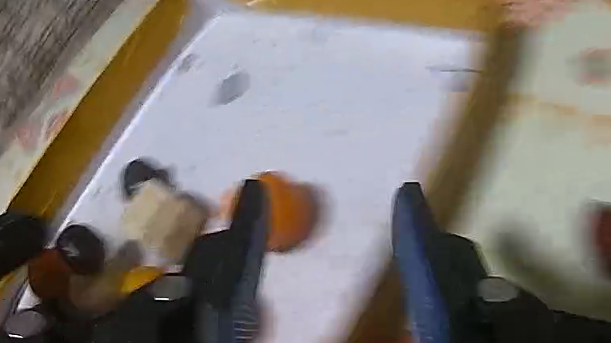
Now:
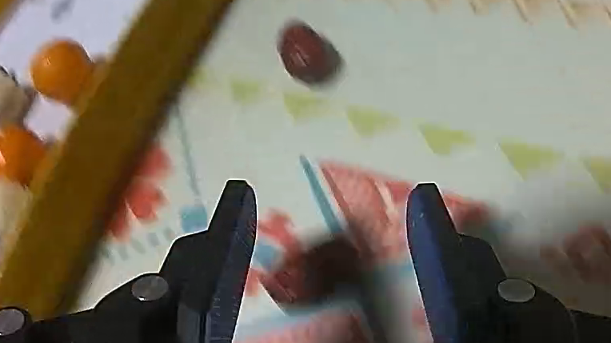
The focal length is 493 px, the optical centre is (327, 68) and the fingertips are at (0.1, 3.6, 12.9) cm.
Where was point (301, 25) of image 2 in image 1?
out of view
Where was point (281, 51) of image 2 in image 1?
[593, 240]
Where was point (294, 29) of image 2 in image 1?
[606, 214]
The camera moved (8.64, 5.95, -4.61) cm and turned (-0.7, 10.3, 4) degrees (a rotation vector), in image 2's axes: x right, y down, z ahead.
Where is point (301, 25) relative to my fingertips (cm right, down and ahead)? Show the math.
Match in image 1: out of view, so can't triangulate
Estimated depth ~ 20.5 cm
Right of the camera = (x - centre x) * depth / focal length = (301 - 327) * 20.5 / 493 = -1.1 cm
Down from the camera = (y - centre y) * depth / focal length = (25 - 68) * 20.5 / 493 = -1.8 cm
Offset = (right, down, depth) - fingertips = (-1.1, -1.8, 20.5) - (0.1, 3.6, 12.9) = (-1.2, -5.4, 7.6) cm
Would the fingertips close on that exact spot? no
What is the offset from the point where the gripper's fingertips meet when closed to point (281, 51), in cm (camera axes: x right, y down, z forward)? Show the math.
Match in image 1: (593, 240)
Lens distortion: too large to triangulate
Estimated depth ~ 20.4 cm
Right of the camera = (x - centre x) * depth / focal length = (281 - 327) * 20.4 / 493 = -1.9 cm
Down from the camera = (y - centre y) * depth / focal length = (51 - 68) * 20.4 / 493 = -0.7 cm
Offset = (right, down, depth) - fingertips = (-1.9, -0.7, 20.4) - (0.1, 3.6, 12.9) = (-2.0, -4.3, 7.5) cm
Would the fingertips close on that exact spot? no
